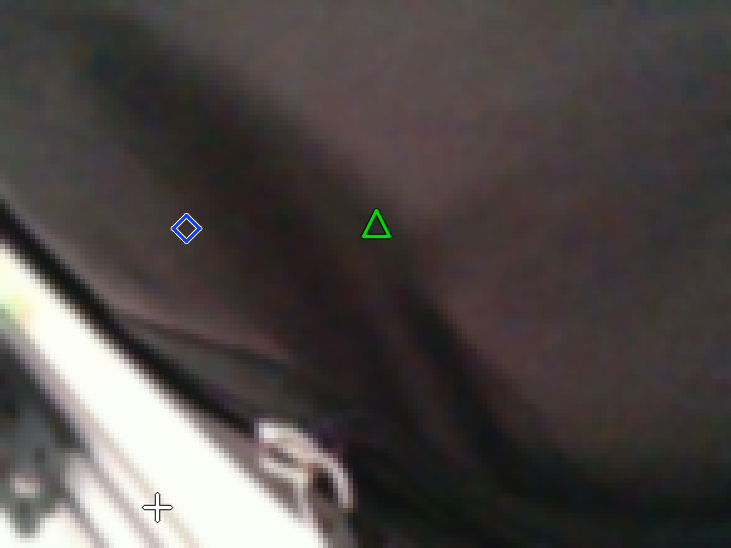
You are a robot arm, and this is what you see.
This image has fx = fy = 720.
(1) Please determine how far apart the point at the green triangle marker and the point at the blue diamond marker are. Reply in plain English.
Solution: A string stretched from the point at the green triangle marker to the point at the blue diamond marker would measure 1.5 inches.
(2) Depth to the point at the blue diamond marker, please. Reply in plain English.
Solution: The picture puts the point at the blue diamond marker at a depth of 5.8 inches.
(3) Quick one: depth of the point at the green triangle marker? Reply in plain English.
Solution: From the viewpoint of this photo, the point at the green triangle marker is 5.7 inches away.
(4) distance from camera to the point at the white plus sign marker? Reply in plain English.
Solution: The point at the white plus sign marker is at a depth of 12.0 inches.
